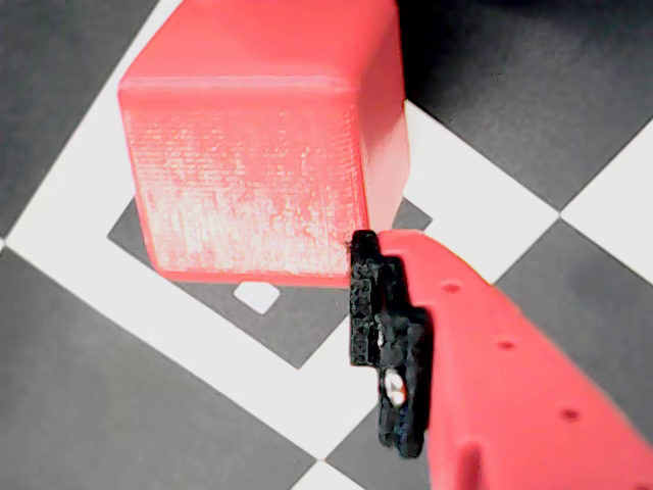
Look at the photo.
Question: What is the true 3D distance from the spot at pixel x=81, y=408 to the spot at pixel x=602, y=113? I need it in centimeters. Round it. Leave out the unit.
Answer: 11

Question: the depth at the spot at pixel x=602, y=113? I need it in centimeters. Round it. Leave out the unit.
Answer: 9

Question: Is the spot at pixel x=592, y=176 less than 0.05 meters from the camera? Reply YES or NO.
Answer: NO

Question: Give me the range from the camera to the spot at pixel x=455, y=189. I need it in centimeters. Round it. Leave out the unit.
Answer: 10

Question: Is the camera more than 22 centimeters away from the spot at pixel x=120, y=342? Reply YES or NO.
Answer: NO

